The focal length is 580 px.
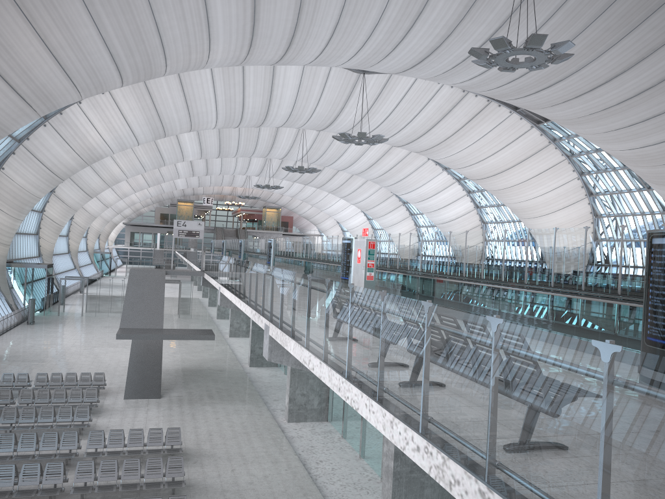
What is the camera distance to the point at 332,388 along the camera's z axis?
6945 mm

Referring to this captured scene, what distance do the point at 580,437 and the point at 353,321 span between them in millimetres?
3582

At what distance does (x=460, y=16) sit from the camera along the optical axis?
2694cm

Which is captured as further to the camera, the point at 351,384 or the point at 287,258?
the point at 287,258

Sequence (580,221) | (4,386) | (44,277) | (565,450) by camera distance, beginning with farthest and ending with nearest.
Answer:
(580,221)
(44,277)
(4,386)
(565,450)

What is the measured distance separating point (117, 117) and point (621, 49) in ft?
103

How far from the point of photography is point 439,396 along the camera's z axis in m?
4.30

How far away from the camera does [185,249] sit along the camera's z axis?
55.2 meters

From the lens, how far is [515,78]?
105ft

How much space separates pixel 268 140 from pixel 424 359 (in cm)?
5875

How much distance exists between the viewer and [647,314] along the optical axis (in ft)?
22.4

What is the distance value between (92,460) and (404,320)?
12320mm

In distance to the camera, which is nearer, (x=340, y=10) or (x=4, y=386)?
(x=4, y=386)

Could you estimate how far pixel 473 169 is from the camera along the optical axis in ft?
172

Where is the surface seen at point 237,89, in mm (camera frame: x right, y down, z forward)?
(-6798, -11439, 41152)

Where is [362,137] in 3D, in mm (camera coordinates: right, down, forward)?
(2004, -7598, 39061)

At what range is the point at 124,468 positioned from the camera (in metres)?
14.4

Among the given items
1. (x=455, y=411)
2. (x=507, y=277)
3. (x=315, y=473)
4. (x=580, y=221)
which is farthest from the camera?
(x=580, y=221)

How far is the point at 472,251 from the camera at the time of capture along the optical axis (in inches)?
632

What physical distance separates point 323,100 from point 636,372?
43.1m

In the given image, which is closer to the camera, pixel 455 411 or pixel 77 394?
pixel 455 411

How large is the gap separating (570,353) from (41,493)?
14.1 meters

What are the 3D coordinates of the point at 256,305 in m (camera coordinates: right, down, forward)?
(-1.66, 1.22, 12.65)
